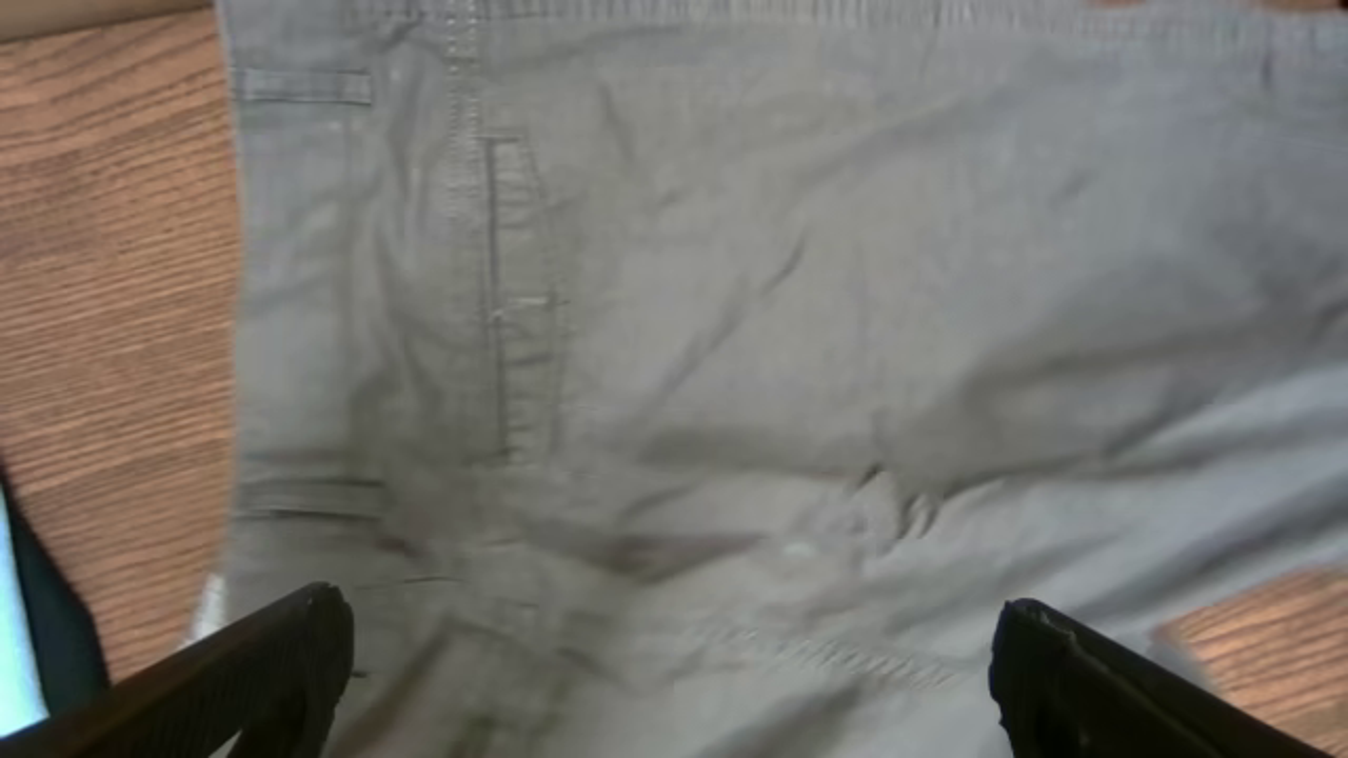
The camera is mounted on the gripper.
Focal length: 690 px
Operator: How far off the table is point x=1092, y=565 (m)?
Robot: 0.000 metres
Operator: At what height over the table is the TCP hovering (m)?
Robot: 0.191 metres
